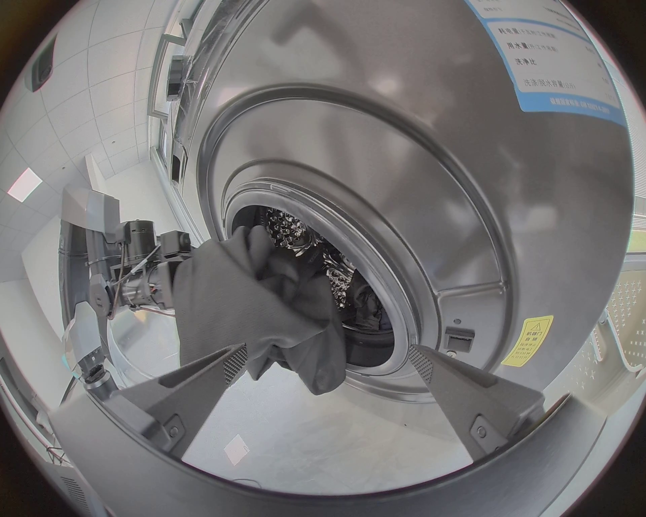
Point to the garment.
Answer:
(263, 304)

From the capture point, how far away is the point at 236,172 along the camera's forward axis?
6.21 inches

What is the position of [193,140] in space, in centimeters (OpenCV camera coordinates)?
(-15.5, -14.1, 15.4)

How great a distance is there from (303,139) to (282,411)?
29.21 inches

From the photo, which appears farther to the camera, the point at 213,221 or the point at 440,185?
the point at 213,221

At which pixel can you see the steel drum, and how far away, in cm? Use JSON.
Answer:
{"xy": [363, 304], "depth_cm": 32.1}

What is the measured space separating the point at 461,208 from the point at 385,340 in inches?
10.07

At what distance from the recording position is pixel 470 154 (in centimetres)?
4.7

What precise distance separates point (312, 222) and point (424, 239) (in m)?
0.07

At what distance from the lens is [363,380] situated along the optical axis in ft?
0.88

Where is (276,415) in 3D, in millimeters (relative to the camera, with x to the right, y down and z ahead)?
(-167, 557, 476)

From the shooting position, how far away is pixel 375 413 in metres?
0.39

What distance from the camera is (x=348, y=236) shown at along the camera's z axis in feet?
0.37

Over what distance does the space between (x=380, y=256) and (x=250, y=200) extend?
0.424 feet

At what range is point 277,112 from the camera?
0.285 ft

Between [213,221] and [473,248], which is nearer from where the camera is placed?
[473,248]

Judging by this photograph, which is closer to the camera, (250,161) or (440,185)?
(440,185)

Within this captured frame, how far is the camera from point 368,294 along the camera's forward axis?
31.1 centimetres

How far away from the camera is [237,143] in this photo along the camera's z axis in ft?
0.42
